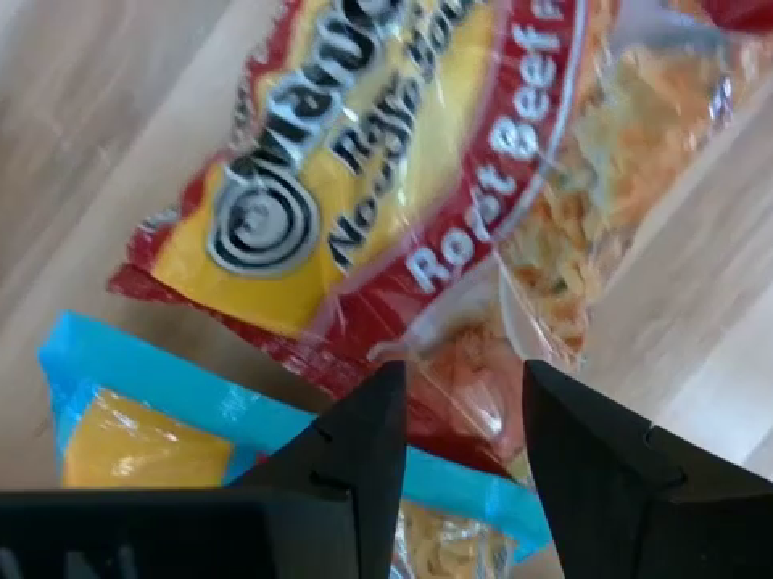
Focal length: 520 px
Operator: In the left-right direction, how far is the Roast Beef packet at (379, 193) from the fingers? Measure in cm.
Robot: Left by 1.7 cm.
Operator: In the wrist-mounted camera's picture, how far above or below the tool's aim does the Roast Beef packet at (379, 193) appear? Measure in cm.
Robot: Up by 4.0 cm.
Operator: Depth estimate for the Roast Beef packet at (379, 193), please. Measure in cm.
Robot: Around 9.8 cm.
